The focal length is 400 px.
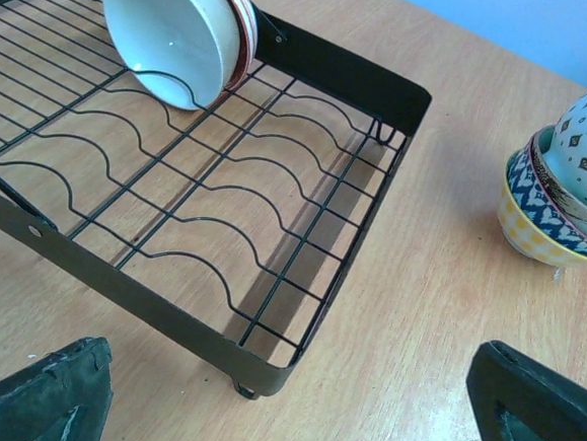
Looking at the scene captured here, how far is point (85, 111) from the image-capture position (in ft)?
1.11

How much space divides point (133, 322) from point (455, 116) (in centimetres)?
40.6

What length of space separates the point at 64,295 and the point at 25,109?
178 mm

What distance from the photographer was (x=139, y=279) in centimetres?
26.6

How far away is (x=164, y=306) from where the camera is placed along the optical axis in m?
0.19

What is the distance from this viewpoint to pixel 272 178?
13.54 inches

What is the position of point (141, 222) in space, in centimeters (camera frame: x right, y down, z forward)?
(-11.2, 0.1, 29.1)

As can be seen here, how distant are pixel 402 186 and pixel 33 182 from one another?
308 millimetres

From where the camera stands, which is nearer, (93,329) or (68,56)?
(93,329)

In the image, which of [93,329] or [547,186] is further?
[547,186]

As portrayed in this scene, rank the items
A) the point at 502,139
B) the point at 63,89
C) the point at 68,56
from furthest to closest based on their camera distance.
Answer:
1. the point at 502,139
2. the point at 68,56
3. the point at 63,89

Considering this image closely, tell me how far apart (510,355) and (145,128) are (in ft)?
1.10

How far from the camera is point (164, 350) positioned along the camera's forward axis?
0.798ft

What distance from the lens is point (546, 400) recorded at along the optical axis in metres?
0.07

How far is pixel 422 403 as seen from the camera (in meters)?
0.26

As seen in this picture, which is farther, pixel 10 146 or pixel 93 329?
pixel 10 146

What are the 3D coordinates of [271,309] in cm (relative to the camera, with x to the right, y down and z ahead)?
(-1.5, 6.2, 27.4)

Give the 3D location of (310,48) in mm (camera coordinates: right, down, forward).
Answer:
(16, -163, 374)

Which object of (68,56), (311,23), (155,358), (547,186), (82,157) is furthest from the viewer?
(311,23)

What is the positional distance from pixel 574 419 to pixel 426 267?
27.3cm

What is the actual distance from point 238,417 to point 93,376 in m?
0.17

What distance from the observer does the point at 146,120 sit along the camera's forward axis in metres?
0.35

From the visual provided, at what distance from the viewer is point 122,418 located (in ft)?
0.71
